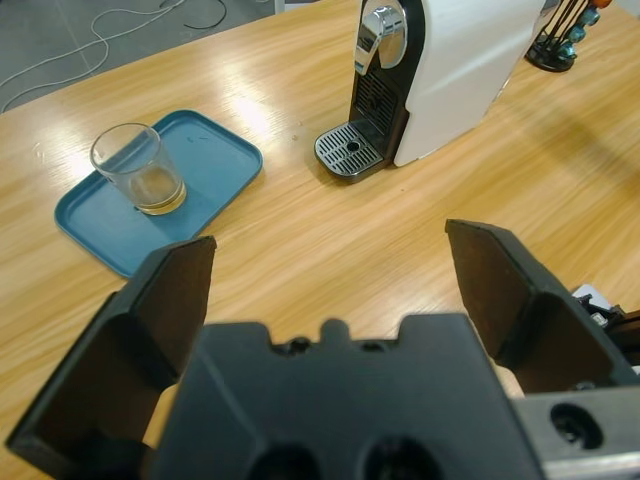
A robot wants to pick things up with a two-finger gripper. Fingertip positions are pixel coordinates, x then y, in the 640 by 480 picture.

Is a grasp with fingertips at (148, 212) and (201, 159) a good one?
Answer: No

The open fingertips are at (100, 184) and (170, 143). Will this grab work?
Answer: Yes

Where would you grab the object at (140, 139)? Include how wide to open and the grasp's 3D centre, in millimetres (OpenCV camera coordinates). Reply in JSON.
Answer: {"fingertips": [[100, 185], [173, 146]], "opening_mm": 90, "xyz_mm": [-219, -109, 343]}

